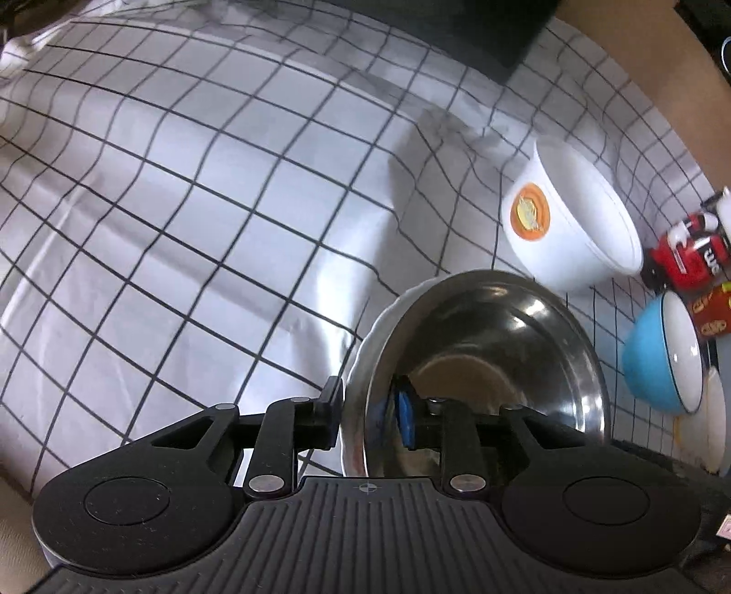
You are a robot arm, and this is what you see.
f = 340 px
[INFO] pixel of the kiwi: no kiwi visible
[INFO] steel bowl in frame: yes
